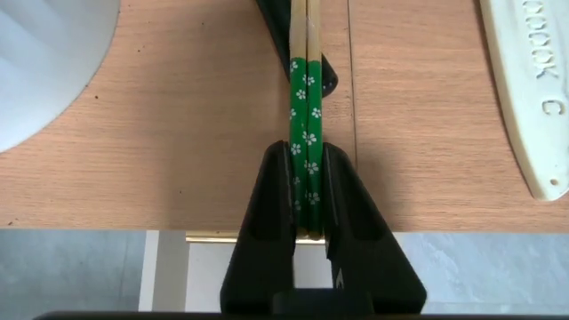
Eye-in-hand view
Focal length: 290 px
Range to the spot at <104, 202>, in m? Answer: 0.138 meters
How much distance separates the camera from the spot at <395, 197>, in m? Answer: 0.140 meters
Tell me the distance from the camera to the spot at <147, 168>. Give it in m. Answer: 0.142 meters
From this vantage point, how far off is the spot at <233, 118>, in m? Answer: 0.148 meters
